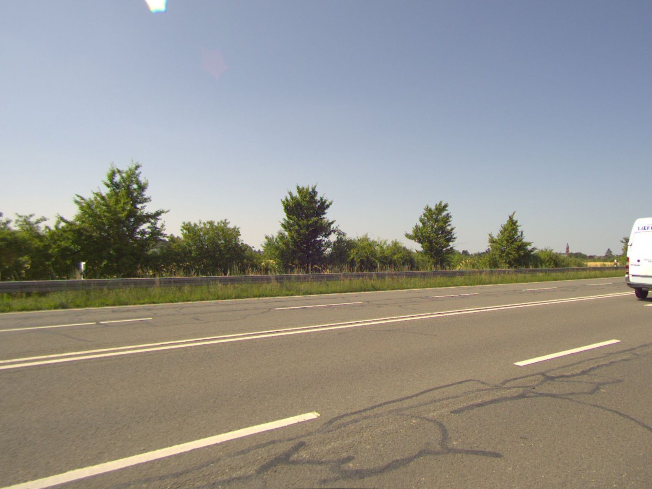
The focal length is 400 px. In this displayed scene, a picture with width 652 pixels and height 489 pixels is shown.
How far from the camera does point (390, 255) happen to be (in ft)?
80.5

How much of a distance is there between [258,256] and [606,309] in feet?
52.3

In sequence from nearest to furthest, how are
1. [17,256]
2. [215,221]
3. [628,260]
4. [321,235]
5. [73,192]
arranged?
[628,260] < [17,256] < [73,192] < [215,221] < [321,235]

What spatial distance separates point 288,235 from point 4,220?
1238cm

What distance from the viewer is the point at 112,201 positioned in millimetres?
17662

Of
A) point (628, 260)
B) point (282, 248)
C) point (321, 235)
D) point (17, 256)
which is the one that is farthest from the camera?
point (321, 235)

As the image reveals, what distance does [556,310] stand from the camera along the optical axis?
32.3 feet

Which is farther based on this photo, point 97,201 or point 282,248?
point 282,248

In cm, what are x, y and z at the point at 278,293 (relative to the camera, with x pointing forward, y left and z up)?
(1503, 178, -177)

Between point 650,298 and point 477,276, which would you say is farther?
point 477,276

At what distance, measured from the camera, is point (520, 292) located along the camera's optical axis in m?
14.3

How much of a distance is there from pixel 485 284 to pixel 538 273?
894cm

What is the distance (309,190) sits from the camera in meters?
23.3

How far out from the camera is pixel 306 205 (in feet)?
74.6

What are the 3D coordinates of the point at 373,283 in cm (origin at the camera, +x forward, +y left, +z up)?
(1796, -216, -169)

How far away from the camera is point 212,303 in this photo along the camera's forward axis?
11605mm

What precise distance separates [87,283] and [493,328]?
38.5ft

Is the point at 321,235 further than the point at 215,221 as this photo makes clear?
Yes

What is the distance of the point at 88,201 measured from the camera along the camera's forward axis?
17.2 m

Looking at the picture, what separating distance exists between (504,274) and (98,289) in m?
20.9

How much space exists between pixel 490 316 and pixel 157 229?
16315 mm

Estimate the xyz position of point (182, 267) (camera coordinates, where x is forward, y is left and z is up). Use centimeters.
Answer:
(1944, 686, -109)

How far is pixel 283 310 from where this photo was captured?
1000 cm
